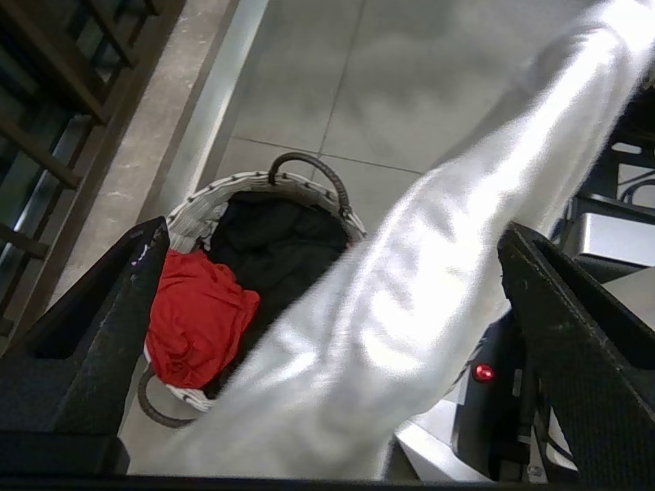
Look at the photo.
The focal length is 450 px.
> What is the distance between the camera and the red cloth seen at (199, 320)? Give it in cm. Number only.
63.4
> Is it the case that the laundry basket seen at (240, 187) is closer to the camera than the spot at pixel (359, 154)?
Yes.
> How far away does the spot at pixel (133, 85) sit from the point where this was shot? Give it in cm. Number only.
81.9
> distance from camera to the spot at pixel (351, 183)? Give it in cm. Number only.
106.7
